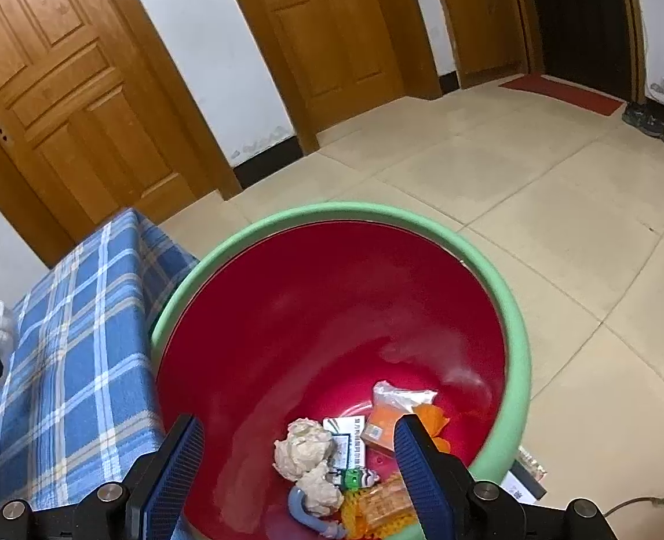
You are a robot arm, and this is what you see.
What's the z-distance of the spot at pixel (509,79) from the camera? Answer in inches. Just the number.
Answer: 79.2
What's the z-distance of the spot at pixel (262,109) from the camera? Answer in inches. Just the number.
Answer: 59.2
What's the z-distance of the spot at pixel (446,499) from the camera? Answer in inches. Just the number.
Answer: 2.6
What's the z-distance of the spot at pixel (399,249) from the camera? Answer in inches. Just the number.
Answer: 9.9
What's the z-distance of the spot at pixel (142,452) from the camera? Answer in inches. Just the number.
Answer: 5.6
